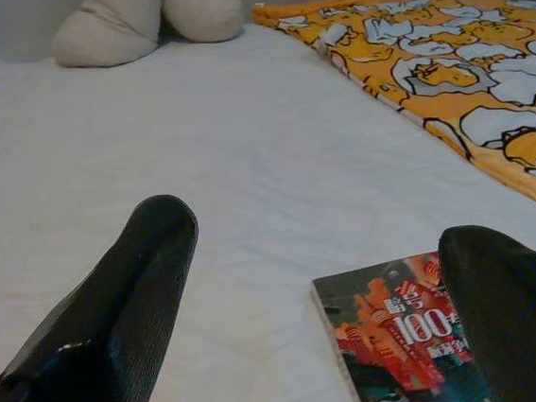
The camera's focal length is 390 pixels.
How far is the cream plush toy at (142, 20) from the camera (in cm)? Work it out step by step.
True span ≈ 41.7 cm
Opposite edges: (65, 20), (243, 20)
Span in pixels = 243 − 65 = 178 px
Depth = focal length × true span ÷ span in pixels = 390 × 41.7 ÷ 178 = 91.4 cm
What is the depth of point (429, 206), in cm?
44.7
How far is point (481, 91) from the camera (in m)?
0.657
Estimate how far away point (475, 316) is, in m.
0.086
